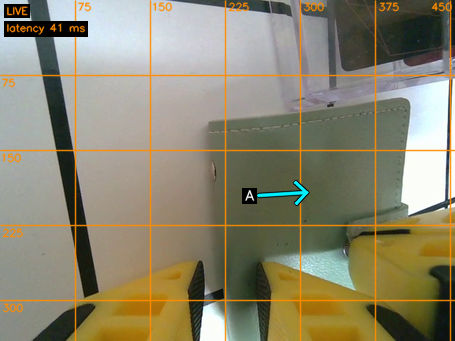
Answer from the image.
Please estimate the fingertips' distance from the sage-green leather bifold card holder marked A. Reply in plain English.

Measured at the fingertips, my distance to the sage-green leather bifold card holder marked A is 0.037 m.

